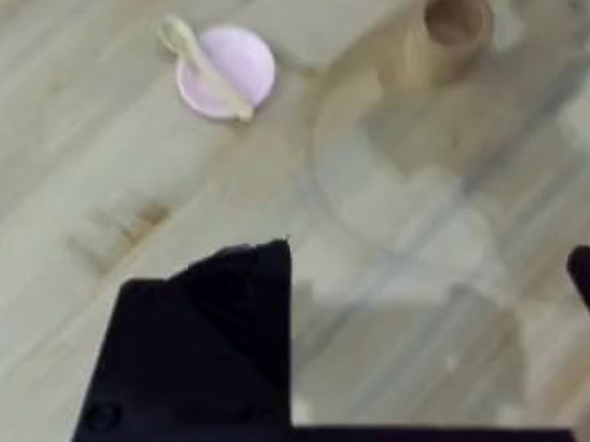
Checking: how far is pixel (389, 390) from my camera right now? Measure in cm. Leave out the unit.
45.1
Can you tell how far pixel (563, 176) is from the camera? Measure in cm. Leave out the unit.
48.2
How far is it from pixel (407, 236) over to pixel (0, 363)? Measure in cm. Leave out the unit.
32.1
